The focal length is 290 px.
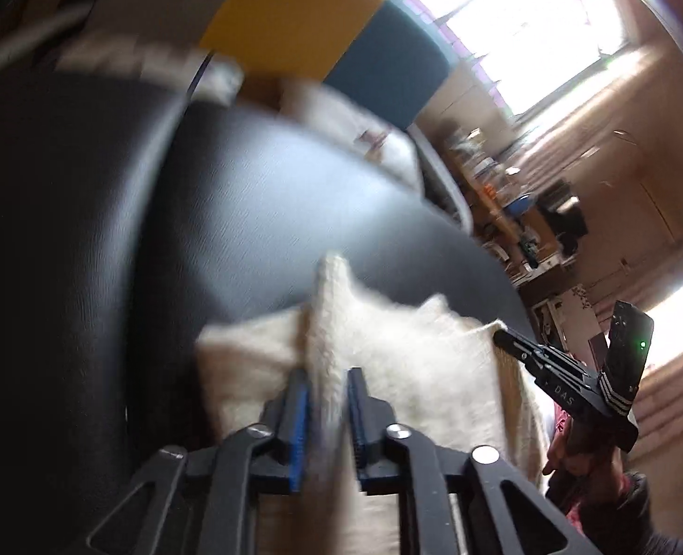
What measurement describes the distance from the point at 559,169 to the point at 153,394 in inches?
84.28

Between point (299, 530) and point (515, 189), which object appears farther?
point (515, 189)

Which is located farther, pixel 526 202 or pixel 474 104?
pixel 526 202

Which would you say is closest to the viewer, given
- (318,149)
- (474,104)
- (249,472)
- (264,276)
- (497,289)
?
(249,472)

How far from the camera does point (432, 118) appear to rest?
1225 mm

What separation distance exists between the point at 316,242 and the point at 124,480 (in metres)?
0.23

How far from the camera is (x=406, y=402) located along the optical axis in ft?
0.55

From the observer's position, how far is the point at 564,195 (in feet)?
6.05

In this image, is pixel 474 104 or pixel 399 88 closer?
pixel 399 88

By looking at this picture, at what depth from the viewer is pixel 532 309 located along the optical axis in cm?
235.6

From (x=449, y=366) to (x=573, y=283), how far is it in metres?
2.93

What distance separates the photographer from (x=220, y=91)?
46.5 cm

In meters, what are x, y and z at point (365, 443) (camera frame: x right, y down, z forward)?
(0.007, 0.047, 0.072)

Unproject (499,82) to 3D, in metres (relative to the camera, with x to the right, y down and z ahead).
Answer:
(0.849, -1.052, 1.104)

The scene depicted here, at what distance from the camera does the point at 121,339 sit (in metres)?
0.11

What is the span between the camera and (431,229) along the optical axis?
46.8cm

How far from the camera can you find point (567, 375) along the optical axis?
164mm

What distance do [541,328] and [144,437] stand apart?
2.96 metres

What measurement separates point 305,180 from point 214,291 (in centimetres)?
17.4

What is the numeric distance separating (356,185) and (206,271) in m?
0.25

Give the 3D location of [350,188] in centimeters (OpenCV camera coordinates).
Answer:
(1.2, -11.2, 34.8)

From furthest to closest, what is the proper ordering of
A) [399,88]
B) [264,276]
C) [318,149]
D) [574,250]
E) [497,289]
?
[574,250]
[399,88]
[497,289]
[318,149]
[264,276]

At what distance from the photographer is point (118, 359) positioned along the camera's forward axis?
4.25 inches
